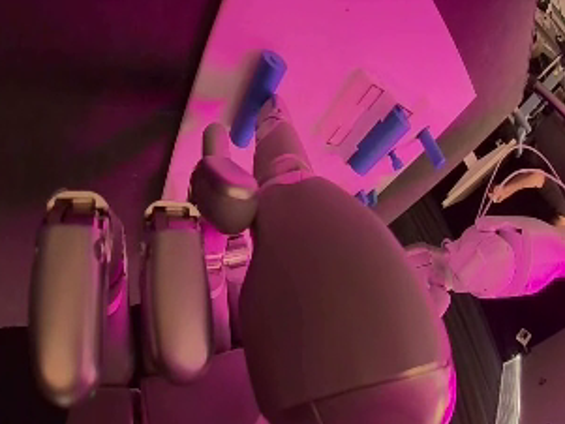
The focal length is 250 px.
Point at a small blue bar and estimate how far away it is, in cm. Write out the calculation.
Location: (383, 134)
Endpoints: (352, 168), (405, 115)
Size in pixels = sqrt((405 - 352)^2 + (168 - 115)^2) = 75 px
Physical size ≈ 6.0 cm
Depth = focal length * physical size / size in pixels = 250 * 6.0 / 75 = 20.0 cm
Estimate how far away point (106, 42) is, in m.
0.09
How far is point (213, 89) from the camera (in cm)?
12.9
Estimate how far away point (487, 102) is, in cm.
35.1
